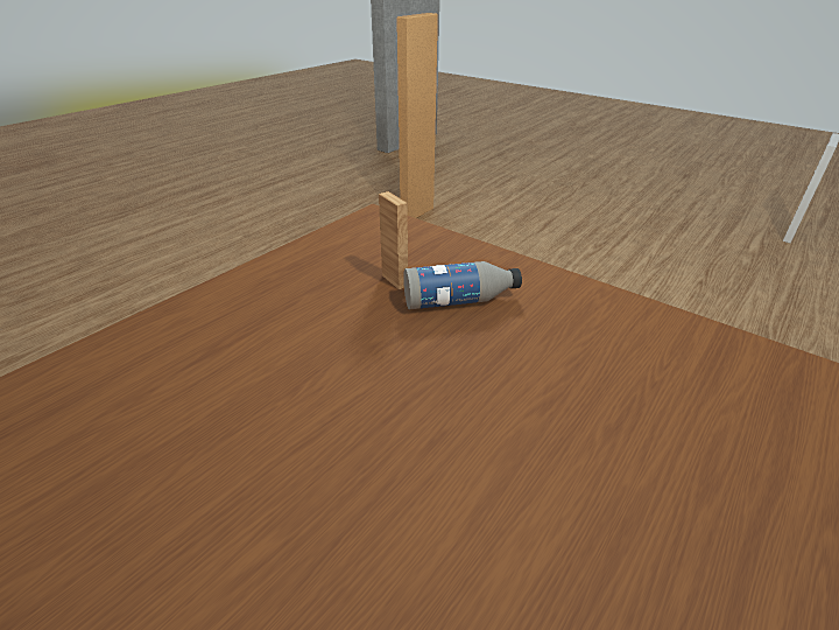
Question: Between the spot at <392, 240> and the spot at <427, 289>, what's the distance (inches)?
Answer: 4.0

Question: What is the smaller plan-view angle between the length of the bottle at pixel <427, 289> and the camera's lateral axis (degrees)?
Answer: 11

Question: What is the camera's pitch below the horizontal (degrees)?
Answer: 36

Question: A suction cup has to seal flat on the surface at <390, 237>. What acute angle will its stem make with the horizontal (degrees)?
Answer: 0

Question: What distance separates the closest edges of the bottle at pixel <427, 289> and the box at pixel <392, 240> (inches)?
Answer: 0.7

